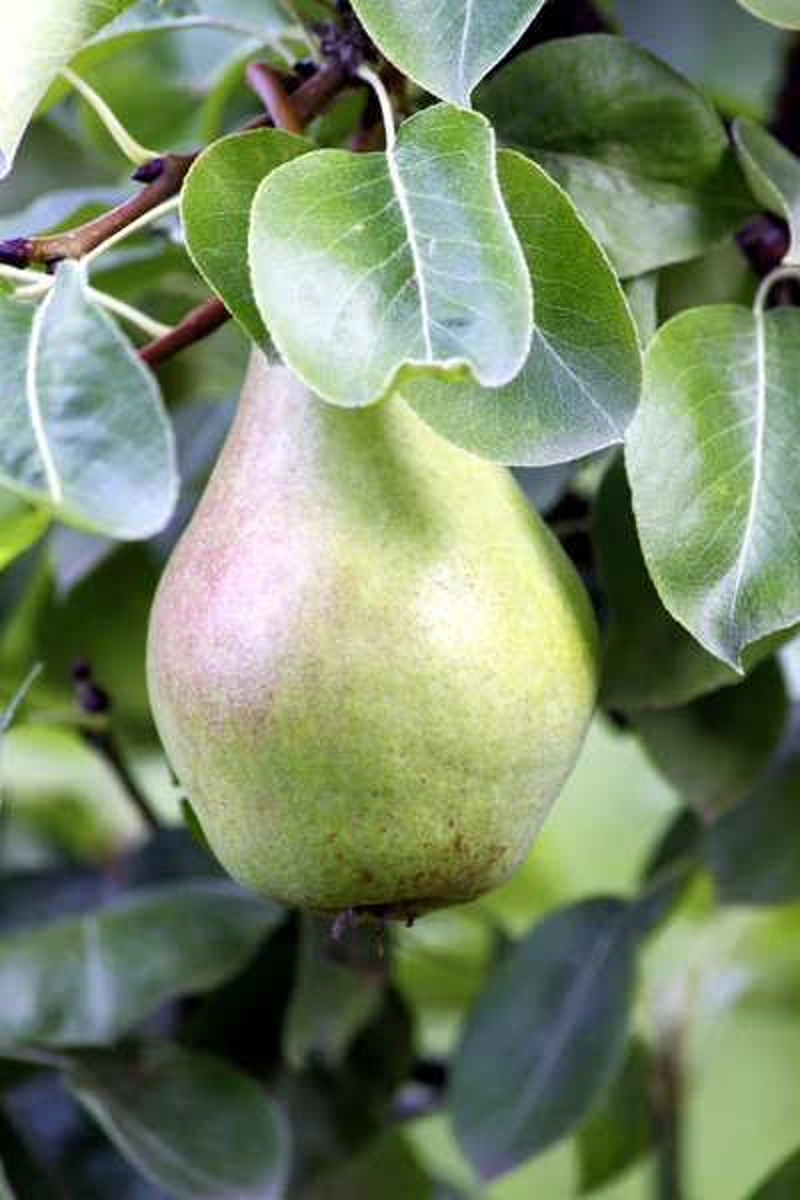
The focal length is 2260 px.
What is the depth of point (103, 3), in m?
0.370
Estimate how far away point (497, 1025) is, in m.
0.559
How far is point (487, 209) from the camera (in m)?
0.342
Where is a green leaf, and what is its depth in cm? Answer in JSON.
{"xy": [563, 347], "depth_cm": 35.6}
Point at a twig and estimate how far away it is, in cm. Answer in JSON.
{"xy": [107, 741], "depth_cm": 54.4}
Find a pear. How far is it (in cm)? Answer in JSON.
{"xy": [369, 661], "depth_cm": 35.1}
